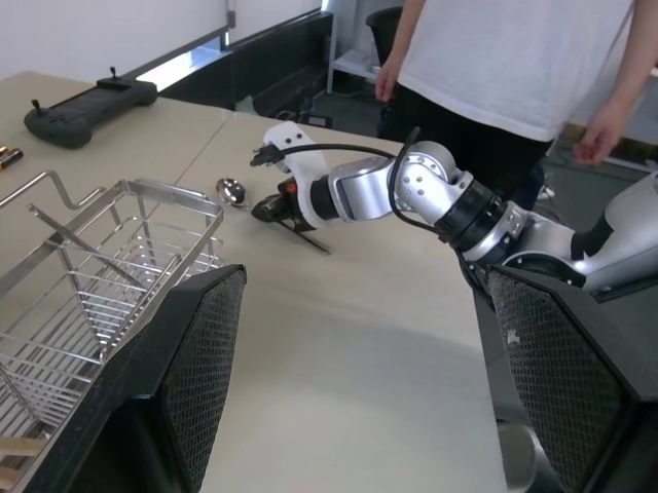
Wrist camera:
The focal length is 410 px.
**Question:** Say which is nearer to the lens: point (340, 311) or the person at (513, 62).
A. point (340, 311) B. the person at (513, 62)
**Answer:** A.

**Question:** is point (374, 203) further away than 50cm from cam
A. No B. Yes
**Answer:** A.

**Question:** nearer the camera? point (190, 177) or point (93, 87)
A. point (190, 177) B. point (93, 87)
**Answer:** A.

